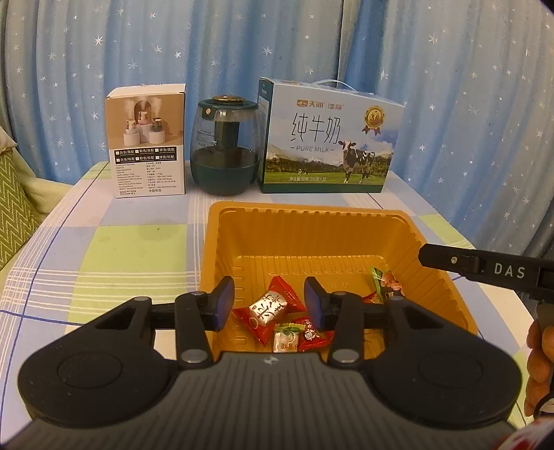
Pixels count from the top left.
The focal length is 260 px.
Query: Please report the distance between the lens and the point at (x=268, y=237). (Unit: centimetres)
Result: 32.3 centimetres
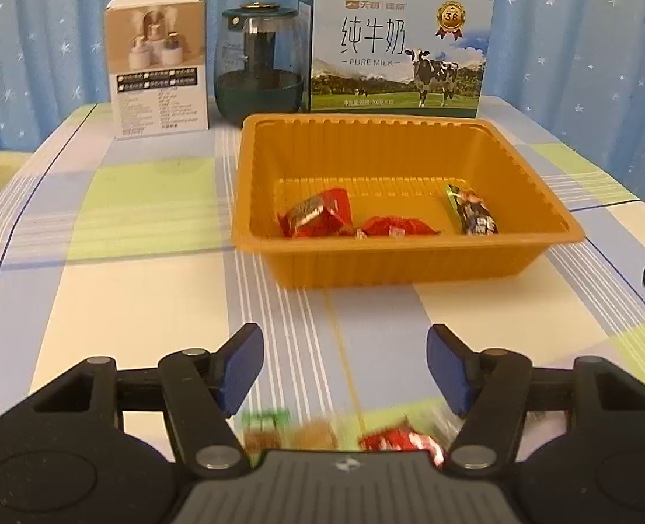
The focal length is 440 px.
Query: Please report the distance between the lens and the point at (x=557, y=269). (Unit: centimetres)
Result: 36.7 centimetres
